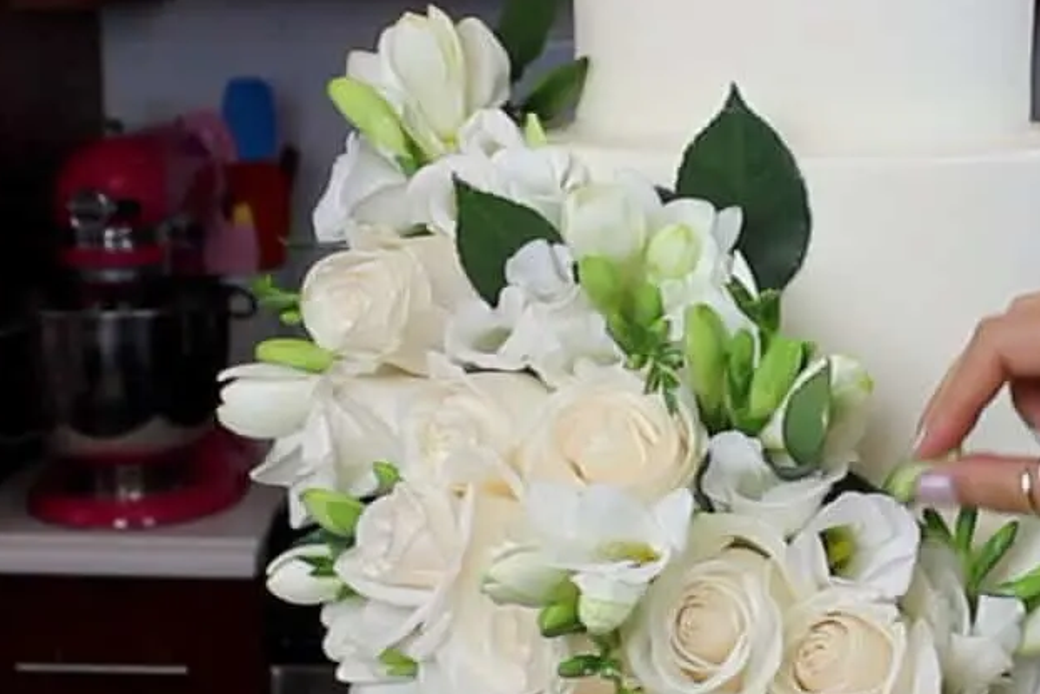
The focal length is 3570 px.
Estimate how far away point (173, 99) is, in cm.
296.4
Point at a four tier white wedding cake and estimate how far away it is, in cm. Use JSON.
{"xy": [728, 581], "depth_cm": 112.0}
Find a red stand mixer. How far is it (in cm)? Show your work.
Position in the image: (131, 341)
Edge pixels: (116, 529), (147, 129)
Size in pixels = sqrt((147 - 116)**2 + (529 - 129)**2) = 401 px
Physical size ~ 29.4 cm
Distance = focal length * physical size / size in pixels = 3570 * 29.4 / 401 = 261.7 cm
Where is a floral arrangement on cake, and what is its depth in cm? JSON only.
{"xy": [691, 591], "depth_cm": 111.8}
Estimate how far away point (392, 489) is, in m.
1.168
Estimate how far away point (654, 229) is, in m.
1.158
